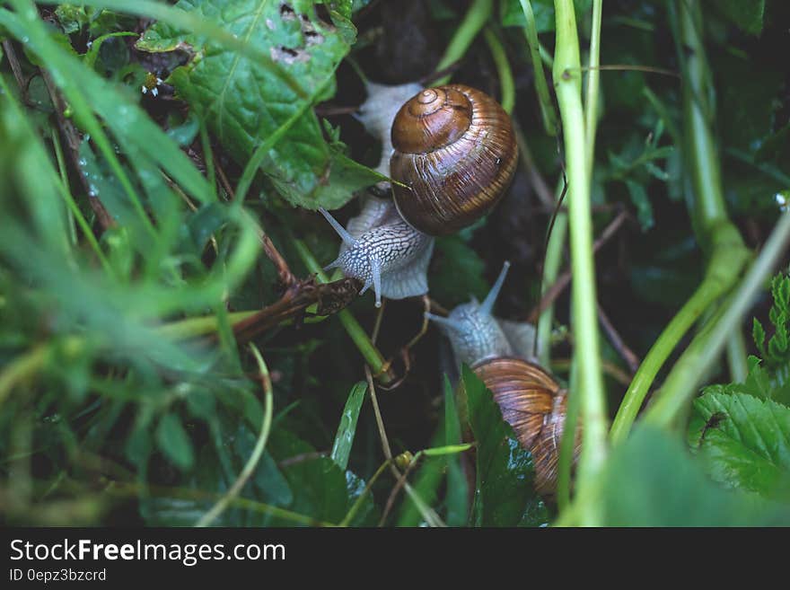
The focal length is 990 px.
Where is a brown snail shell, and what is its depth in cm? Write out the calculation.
Position in the image: (451, 158)
Endpoints: (433, 233), (467, 86)
Size in pixels = sqrt((467 - 433)^2 + (233 - 86)^2) = 151 px
Actual size: about 4.1 cm
Depth = focal length * actual size / size in pixels = 990 * 4.1 / 151 = 26.9 cm
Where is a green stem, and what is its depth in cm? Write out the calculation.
Position in the image: (683, 322)
Endpoints: (611, 439), (739, 234)
Size in pixels = sqrt((739 - 611)^2 + (439 - 234)^2) = 242 px
Actual size: about 6.4 cm
Depth = focal length * actual size / size in pixels = 990 * 6.4 / 242 = 26.2 cm
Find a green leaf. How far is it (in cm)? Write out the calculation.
Position in the image: (500, 466)
Endpoints: (468, 367), (518, 525)
Size in pixels = sqrt((518 - 468)^2 + (525 - 367)^2) = 166 px
Actual size: about 4.0 cm
Depth = focal length * actual size / size in pixels = 990 * 4.0 / 166 = 23.9 cm
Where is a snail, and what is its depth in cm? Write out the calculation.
Position in the image: (512, 381)
Endpoints: (467, 303), (555, 490)
Size in pixels = sqrt((555 - 467)^2 + (490 - 303)^2) = 207 px
Actual size: about 5.7 cm
Depth = focal length * actual size / size in pixels = 990 * 5.7 / 207 = 27.3 cm
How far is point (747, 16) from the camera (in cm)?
27.8
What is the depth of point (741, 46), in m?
0.300
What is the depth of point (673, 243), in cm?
32.5
